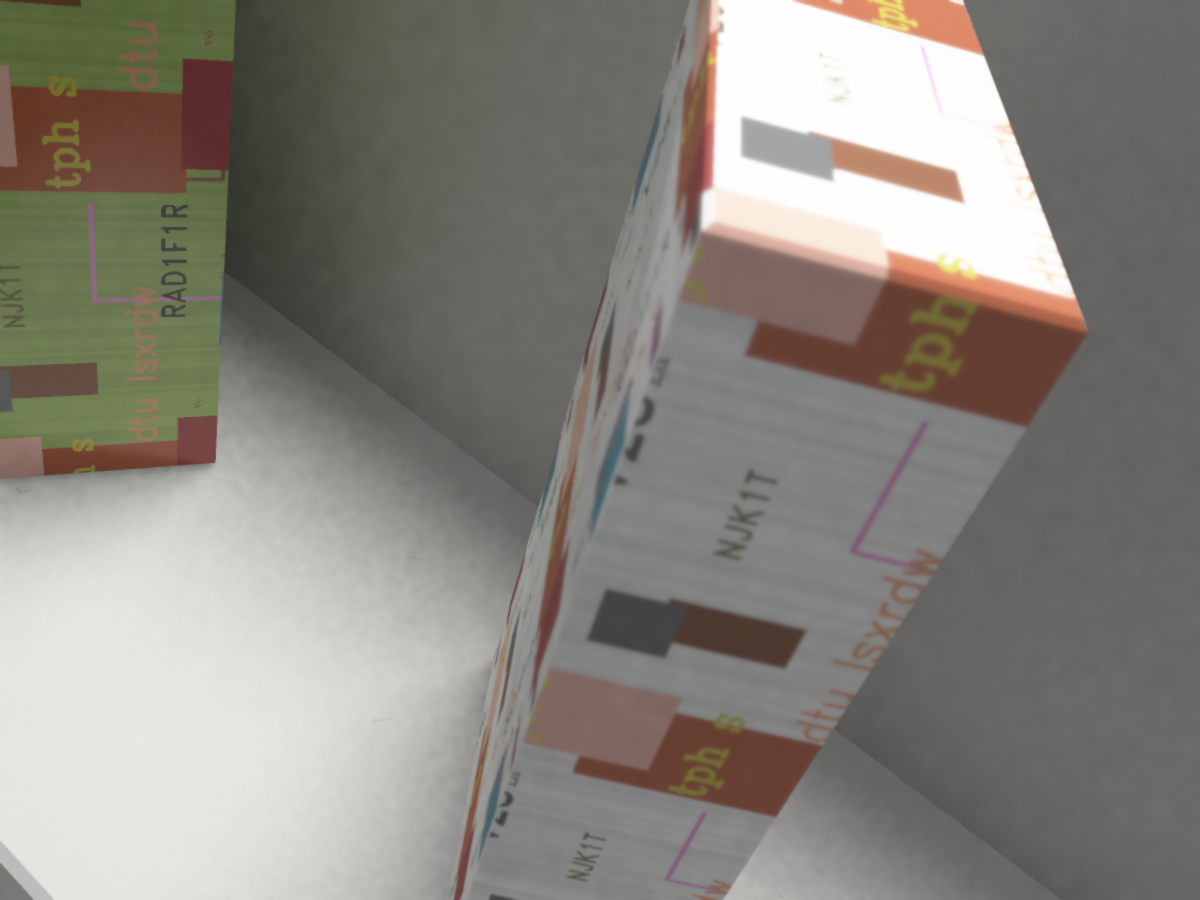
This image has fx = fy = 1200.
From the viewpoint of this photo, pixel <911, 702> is 27.6 cm away.
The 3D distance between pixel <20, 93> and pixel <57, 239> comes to 3.3 cm.
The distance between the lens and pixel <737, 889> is 25.6 cm.
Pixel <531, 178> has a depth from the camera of 27.6 cm.
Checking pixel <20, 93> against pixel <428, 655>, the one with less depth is pixel <20, 93>.
